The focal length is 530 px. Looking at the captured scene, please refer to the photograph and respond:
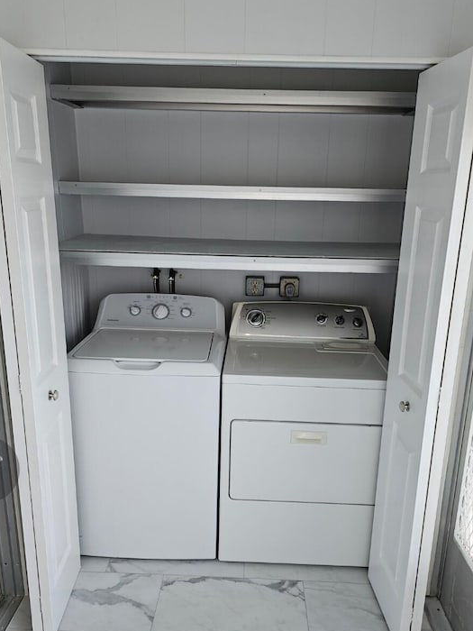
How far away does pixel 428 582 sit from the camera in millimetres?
2070

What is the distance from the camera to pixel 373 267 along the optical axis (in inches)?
79.5

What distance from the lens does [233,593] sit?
2059mm

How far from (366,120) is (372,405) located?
122 centimetres

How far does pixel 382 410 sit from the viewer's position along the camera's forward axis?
6.51 ft

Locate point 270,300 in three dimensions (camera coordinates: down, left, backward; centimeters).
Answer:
(-7, -16, -252)

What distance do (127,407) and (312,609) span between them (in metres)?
1.03

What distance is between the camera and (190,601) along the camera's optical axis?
2014 mm

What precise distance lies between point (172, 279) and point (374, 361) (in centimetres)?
97

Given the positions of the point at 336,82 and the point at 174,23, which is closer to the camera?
the point at 174,23

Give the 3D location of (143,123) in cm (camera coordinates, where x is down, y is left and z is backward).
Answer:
(-84, 40, -235)

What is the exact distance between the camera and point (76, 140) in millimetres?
2377

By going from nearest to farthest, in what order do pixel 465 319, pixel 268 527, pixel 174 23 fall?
pixel 174 23
pixel 465 319
pixel 268 527

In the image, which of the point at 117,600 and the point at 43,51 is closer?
the point at 43,51

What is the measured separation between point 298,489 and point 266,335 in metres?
0.67

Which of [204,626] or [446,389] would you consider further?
[204,626]

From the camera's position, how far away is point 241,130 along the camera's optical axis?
2344 mm

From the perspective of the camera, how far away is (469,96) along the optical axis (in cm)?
132

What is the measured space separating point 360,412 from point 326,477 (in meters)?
0.30

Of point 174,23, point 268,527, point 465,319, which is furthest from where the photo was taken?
point 268,527

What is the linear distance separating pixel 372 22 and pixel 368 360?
47.5 inches

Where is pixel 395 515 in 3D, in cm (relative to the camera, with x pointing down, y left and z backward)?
(69, -55, -183)

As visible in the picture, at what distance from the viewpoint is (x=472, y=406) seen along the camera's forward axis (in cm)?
180
